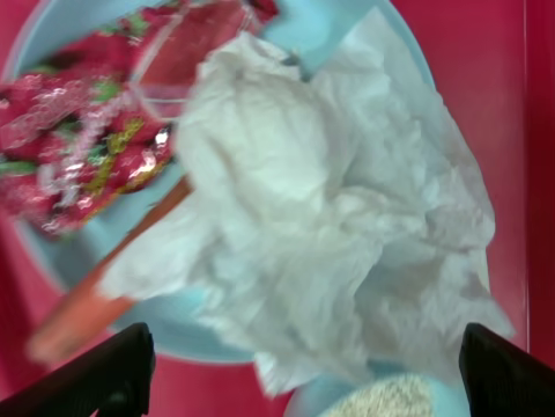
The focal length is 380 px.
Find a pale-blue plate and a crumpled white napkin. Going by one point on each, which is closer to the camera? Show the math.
Pale-blue plate: pixel (177, 334), depth ≈ 16.9 cm
Crumpled white napkin: pixel (322, 197), depth ≈ 14.1 cm
Comparison: 14.1 < 16.9
Closer: crumpled white napkin
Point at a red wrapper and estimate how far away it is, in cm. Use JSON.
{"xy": [79, 116], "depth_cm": 14.2}
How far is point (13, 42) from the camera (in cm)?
14.7
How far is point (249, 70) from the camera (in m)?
0.138
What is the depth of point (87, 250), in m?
0.166
